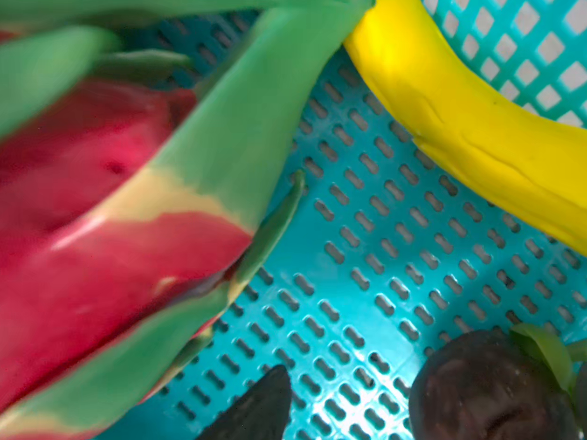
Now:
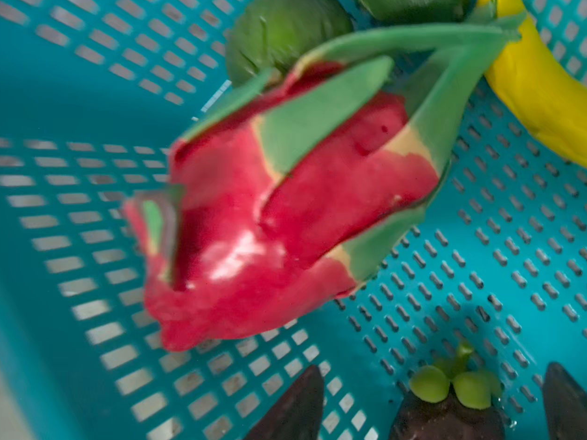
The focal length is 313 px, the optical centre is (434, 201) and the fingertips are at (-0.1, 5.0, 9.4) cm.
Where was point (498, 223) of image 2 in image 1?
[380, 260]
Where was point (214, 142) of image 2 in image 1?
out of view
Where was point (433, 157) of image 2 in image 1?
[230, 205]
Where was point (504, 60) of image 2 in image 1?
[368, 32]
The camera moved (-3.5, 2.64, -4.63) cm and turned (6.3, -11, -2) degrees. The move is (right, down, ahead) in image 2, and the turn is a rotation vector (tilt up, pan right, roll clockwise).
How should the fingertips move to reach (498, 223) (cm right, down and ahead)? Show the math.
Same point in image 1: (380, 260)
Lens distortion: small
Without the rotation = (380, 260) rotated by (-6.3, 11, 2) degrees = (437, 295)
Disparity in y = 295 − 223 = 72 px
Pixels from centre = 295 − 201 = 94 px
Depth = (focal length × move down − pixels from centre × move ahead) ÷ disparity = (313 × 2.64 − 94 × (-4.63)) ÷ 72 = (826.32 − (-435.22)) ÷ 72 = 1261.54 ÷ 72 = 17.5 cm
Right of the camera = (x − centre x) × depth ÷ focal length = (498 − 434) × 17.5 ÷ 313 = 3.6 cm
Down from the camera = (y − centre y) × depth ÷ focal length = (223 − 201) × 17.5 ÷ 313 = 1.2 cm
Offset = (right, down, depth) − fingertips = (3.6, 1.2, 17.5) − (-0.1, 5.0, 9.4) = (3.7, -3.8, 8.1) cm
Between the fingers? no
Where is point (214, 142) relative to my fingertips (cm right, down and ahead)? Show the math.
Same point in image 1: out of view, so can't triangulate
Estimated depth ≈ 10.7 cm
Right of the camera = (x − centre x) × depth ÷ focal length = (214 − 434) × 10.7 ÷ 313 = -7.5 cm
Down from the camera = (y − centre y) × depth ÷ focal length = (142 − 201) × 10.7 ÷ 313 = -2.0 cm
Offset = (right, down, depth) − fingertips = (-7.5, -2.0, 10.7) − (-0.1, 5.0, 9.4) = (-7.4, -7.0, 1.3) cm
Between the fingers? no
